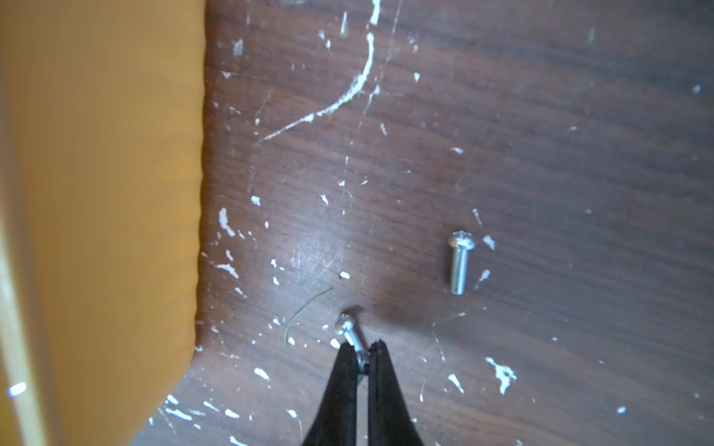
(1) Give me the difference in range between the pinched screw at (350, 333) and the table at (521, 116), the first being farther. (in centimetres)
Solution: About 2.7 centimetres.
(2) Camera-to-pixel (343, 108) range? (in centimetres)
Solution: About 9.3 centimetres.
(3) Along the viewing direction, how far away is the loose screw at (458, 264)? (in centimetres)
Solution: About 9.8 centimetres.
(4) Need depth of pixel (622, 307) from the camera. (in centimetres)
Solution: About 9.5 centimetres.
(5) For this image, determine the depth of pixel (282, 233). (in centimetres)
Solution: About 11.0 centimetres.
(6) How far apart are the loose screw at (458, 264) and the table at (521, 116) in real space, point to point? (in centimetres)
Solution: About 5.3 centimetres.
(7) More than 20 centimetres between the camera and pixel (284, 148)? Write 1 for yes and 0 for no.
Solution: 0
